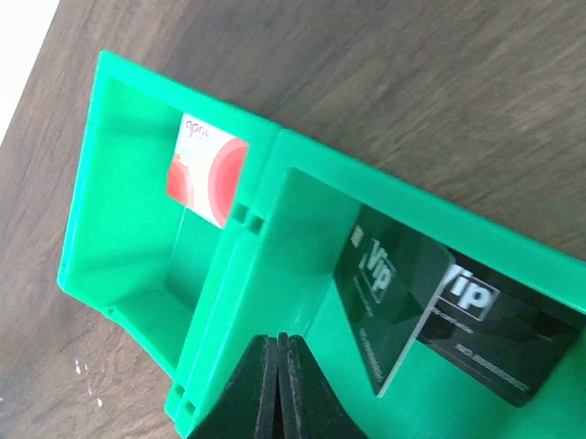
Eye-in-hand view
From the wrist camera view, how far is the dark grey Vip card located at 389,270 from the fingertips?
Distance is 70 mm.
